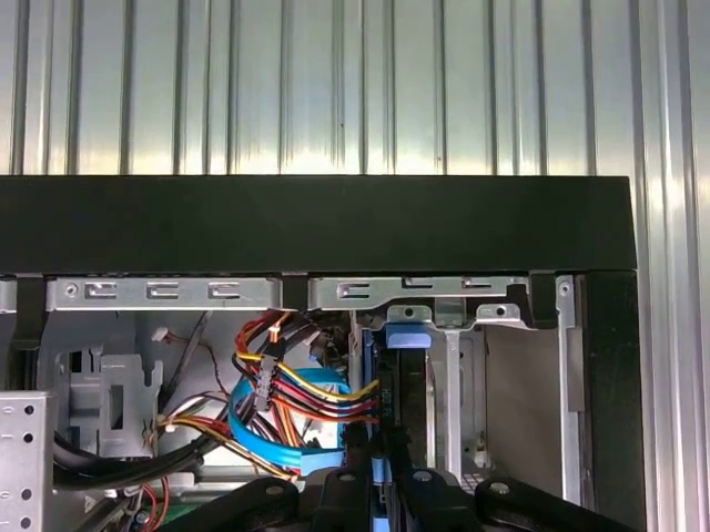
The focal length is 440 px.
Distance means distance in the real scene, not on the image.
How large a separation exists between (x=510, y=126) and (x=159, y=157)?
0.273m

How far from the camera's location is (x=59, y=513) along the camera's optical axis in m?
0.222

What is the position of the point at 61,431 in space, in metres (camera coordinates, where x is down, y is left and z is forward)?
(0.109, 0.199, 0.294)

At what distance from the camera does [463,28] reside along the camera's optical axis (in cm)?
34.8

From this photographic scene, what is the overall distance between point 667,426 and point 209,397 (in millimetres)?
344

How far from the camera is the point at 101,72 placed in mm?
331

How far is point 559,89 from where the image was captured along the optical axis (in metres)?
0.348

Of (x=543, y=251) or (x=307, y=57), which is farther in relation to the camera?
(x=307, y=57)

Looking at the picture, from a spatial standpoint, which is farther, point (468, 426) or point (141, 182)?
point (468, 426)

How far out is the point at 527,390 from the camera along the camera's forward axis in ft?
0.800

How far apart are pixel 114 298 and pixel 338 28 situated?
11.16 inches

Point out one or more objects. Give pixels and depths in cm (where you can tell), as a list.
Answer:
- blue-edged disk [402,367]: 17.6 cm
- flat blue cable [277,452]

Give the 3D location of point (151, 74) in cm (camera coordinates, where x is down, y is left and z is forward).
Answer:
(-15.1, 15.6, 33.3)

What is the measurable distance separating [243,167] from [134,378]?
0.167 metres

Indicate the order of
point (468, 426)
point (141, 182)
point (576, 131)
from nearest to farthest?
1. point (141, 182)
2. point (468, 426)
3. point (576, 131)

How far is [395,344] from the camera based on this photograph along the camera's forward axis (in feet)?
0.551

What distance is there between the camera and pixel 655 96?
0.348 meters

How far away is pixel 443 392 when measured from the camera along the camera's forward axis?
17.9 centimetres
